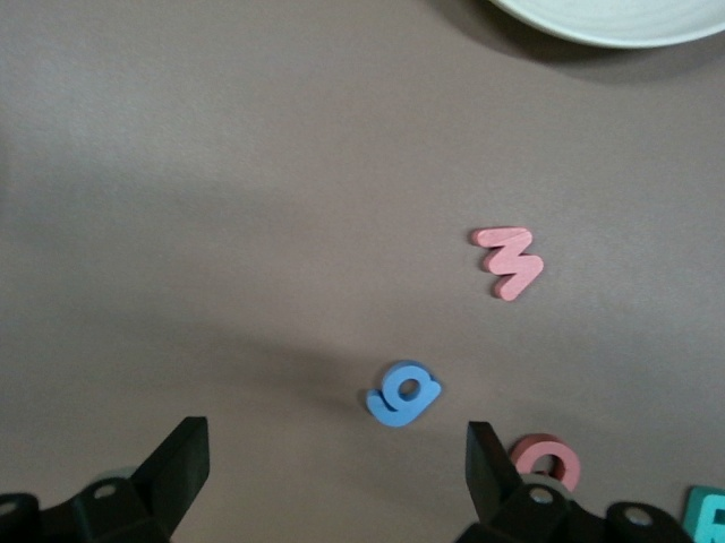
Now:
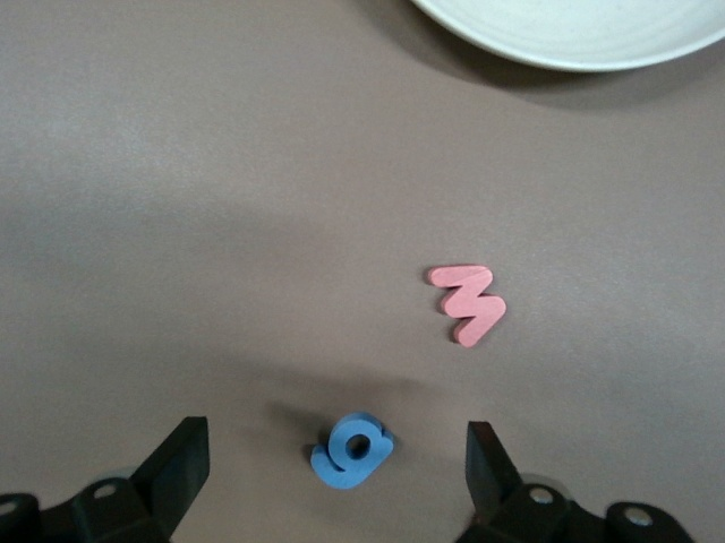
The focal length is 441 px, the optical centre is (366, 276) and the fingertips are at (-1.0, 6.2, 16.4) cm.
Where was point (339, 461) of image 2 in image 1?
[392, 402]
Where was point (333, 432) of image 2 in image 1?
[386, 378]
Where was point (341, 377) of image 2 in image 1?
[393, 329]
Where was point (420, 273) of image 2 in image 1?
[466, 234]
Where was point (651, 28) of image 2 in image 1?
[683, 7]
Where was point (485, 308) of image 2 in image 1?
[525, 266]
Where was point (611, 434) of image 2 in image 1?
[632, 379]
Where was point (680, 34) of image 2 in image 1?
[713, 13]
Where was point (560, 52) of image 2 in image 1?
[600, 29]
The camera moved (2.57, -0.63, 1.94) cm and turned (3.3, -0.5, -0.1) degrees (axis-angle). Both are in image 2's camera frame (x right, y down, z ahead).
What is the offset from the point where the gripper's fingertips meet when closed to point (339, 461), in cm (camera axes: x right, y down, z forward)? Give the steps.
Same point in image 1: (392, 402)
Lens distortion: small
Corrected for the turn = (392, 402) rotated by (-3.3, 0.5, 0.1) degrees = (396, 430)
Parallax in x = 396 − 339 = 57 px
Pixels from centre = 396 − 366 = 30 px
Depth = (focal length × move right − pixels from centre × move ahead) ÷ parallax = (441 × 2.57 − 30 × 1.94) ÷ 57 = (1133.37 − 58.2) ÷ 57 = 1075.17 ÷ 57 = 18.9 cm
Right of the camera = (x − centre x) × depth ÷ focal length = (339 − 366) × 18.9 ÷ 441 = -1.2 cm
Down from the camera = (y − centre y) × depth ÷ focal length = (461 − 276) × 18.9 ÷ 441 = 7.9 cm
Offset = (right, down, depth) − fingertips = (-1.2, 7.9, 18.9) − (-1.0, 6.2, 16.4) = (-0.2, 1.7, 2.5) cm
Between the fingers? no
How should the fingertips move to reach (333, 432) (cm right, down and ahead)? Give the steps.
Same point in image 1: (386, 378)
Lens distortion: small
Corrected for the turn = (386, 378) rotated by (-3.3, 0.5, 0.1) degrees = (390, 405)
Parallax in x = 390 − 333 = 57 px
Pixels from centre = 390 − 366 = 24 px
Depth = (focal length × move right − pixels from centre × move ahead) ÷ parallax = (441 × 2.57 − 24 × 1.94) ÷ 57 = (1133.37 − 46.56) ÷ 57 = 1086.81 ÷ 57 = 19.1 cm
Right of the camera = (x − centre x) × depth ÷ focal length = (333 − 366) × 19.1 ÷ 441 = -1.4 cm
Down from the camera = (y − centre y) × depth ÷ focal length = (432 − 276) × 19.1 ÷ 441 = 6.8 cm
Offset = (right, down, depth) − fingertips = (-1.4, 6.8, 19.1) − (-1.0, 6.2, 16.4) = (-0.4, 0.6, 2.7) cm
Between the fingers? no
